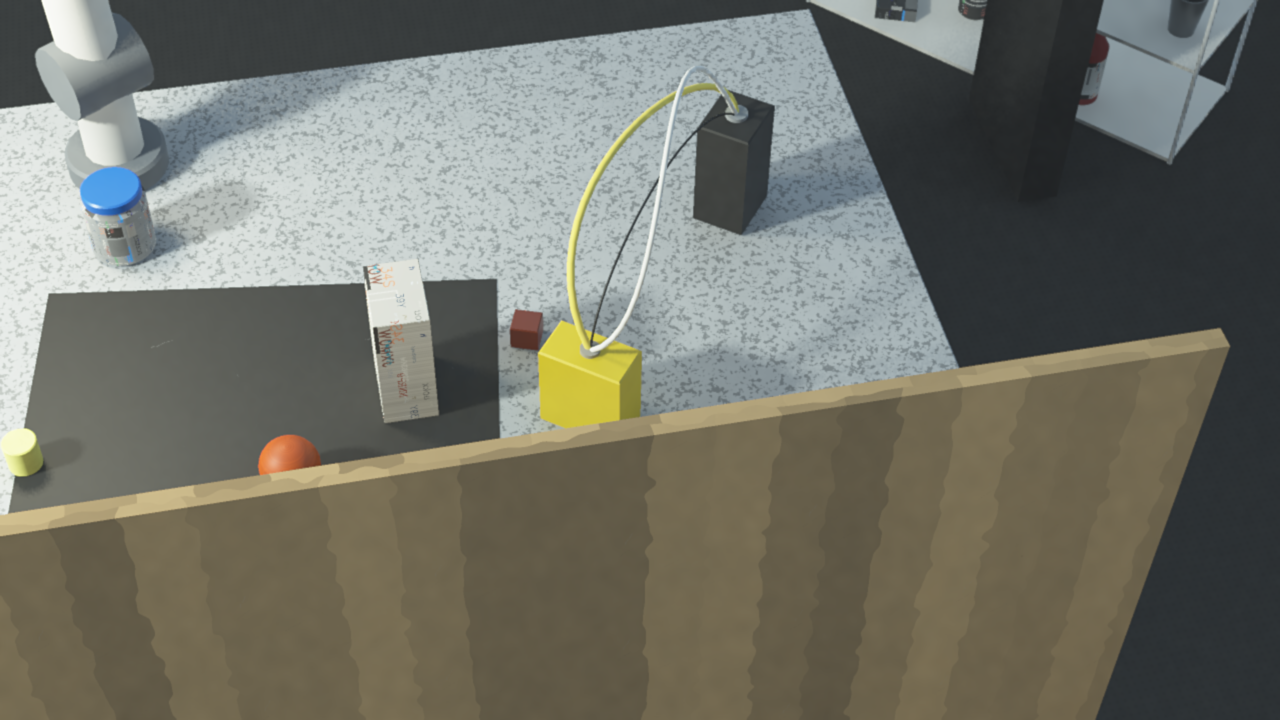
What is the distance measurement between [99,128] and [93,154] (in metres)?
0.051

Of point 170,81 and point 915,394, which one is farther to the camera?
point 170,81

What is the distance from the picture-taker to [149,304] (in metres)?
2.353

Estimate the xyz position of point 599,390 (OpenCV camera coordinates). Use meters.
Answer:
(-0.044, 0.033, 2.158)

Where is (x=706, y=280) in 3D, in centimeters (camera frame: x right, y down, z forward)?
(8.0, -9.6, 239.4)

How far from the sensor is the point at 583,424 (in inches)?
87.24

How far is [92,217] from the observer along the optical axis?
2333 millimetres

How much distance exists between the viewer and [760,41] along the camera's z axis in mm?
2688

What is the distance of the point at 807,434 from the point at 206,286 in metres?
1.027

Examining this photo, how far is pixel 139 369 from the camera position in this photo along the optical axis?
228.6 cm

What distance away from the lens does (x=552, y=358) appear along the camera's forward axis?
2.158 m

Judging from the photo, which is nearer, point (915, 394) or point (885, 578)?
point (915, 394)

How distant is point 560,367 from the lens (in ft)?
7.091

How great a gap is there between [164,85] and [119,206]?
63.71 inches

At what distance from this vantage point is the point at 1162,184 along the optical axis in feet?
12.237

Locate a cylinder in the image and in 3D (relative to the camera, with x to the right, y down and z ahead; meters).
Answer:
[22, 452], at (-0.669, 0.100, 2.154)

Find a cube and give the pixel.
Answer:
[526, 329]

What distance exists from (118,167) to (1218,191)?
2.178 metres

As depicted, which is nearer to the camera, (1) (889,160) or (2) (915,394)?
(2) (915,394)
